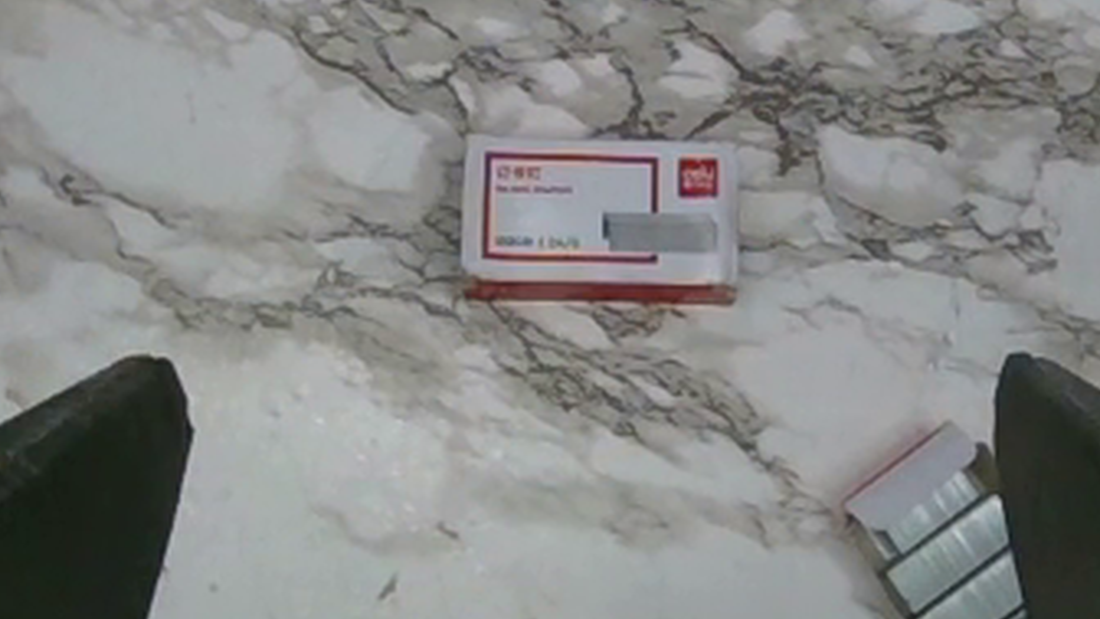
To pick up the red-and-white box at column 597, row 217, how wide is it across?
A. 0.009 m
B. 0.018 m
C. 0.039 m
C
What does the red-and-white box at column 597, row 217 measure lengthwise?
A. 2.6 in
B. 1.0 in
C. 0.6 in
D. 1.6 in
A
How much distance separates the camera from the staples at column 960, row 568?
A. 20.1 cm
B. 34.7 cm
B
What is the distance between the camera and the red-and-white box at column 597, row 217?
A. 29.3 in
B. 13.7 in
B
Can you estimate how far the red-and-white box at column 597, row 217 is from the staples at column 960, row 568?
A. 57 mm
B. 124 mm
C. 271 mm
B
